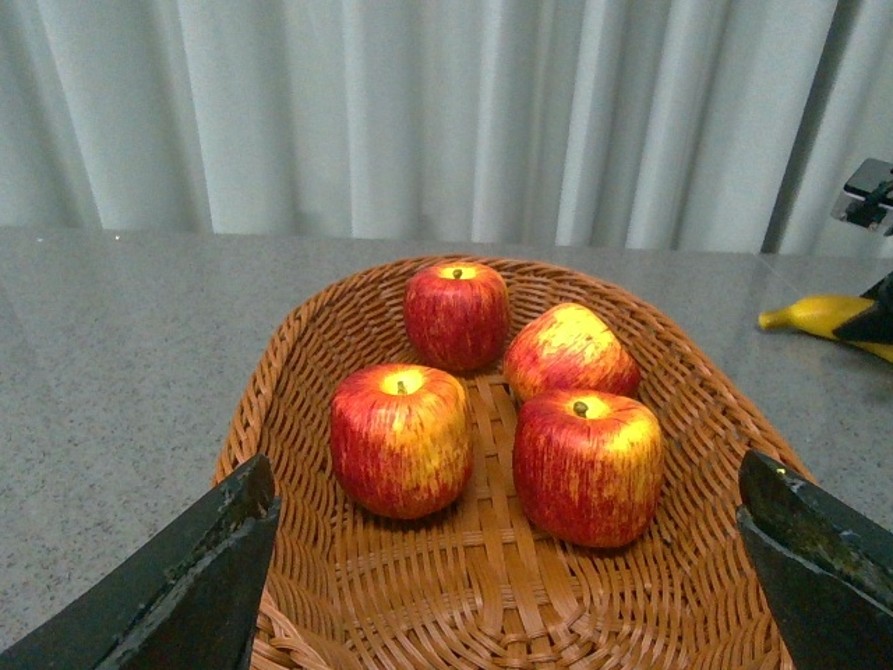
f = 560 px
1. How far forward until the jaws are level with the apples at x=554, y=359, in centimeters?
17.0 centimeters.
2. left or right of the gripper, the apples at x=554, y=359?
Right.
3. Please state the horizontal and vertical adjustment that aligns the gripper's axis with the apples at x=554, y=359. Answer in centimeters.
Right 4.7 centimeters, down 8.6 centimeters.
